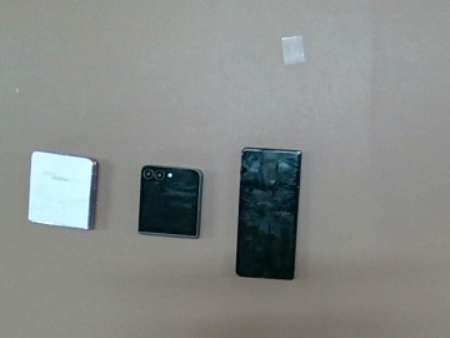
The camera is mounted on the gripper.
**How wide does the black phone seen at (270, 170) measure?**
Approx. 2.7 inches.

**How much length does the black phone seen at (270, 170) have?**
Approx. 6.1 inches.

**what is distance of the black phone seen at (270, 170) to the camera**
Approx. 22.6 inches.

